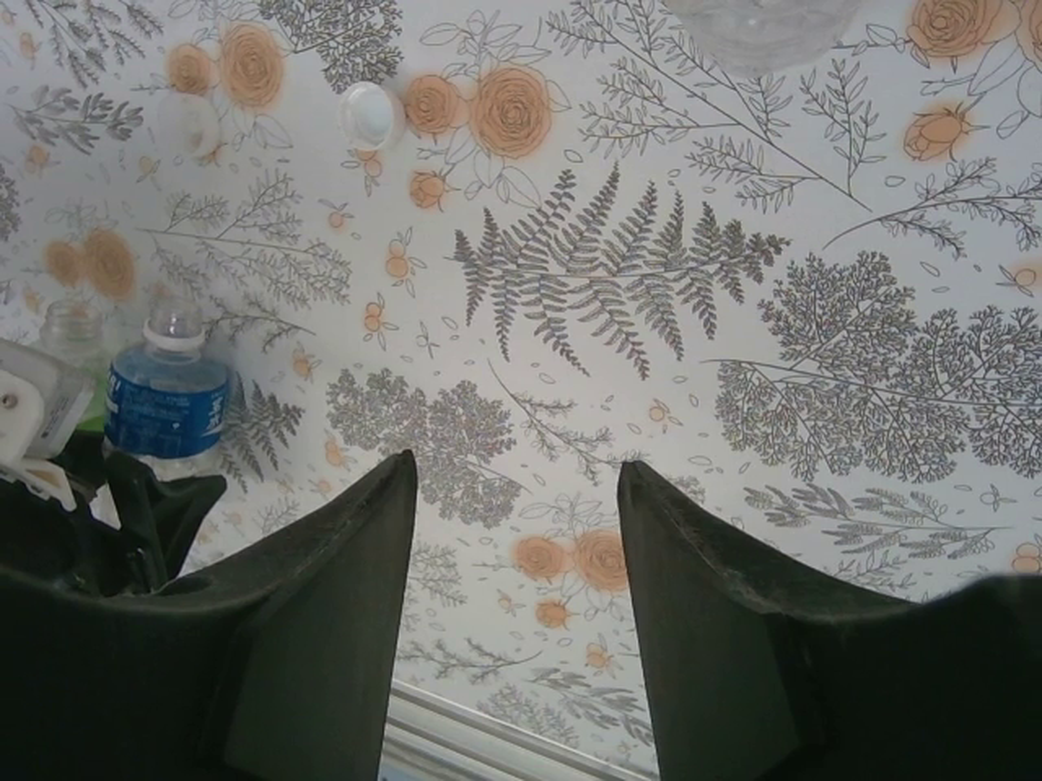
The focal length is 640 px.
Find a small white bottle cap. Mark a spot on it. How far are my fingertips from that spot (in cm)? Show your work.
Where the fingertips would meet: at (516, 470), depth ≈ 14.9 cm
Small white bottle cap: at (370, 109), depth ≈ 31.1 cm
Ahead = object depth − fingertip depth = 31.1 − 14.9 = 16.2 cm
Right of the fingertips ≈ -7.3 cm
Down from the fingertips ≈ -15.5 cm
Total distance = √(ahead² + right² + down²) = √(16.2² + (-7.3)² + (-15.5)²) = 23.6 cm
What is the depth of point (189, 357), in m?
0.391
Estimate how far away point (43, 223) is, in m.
0.421
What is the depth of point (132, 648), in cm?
4.6
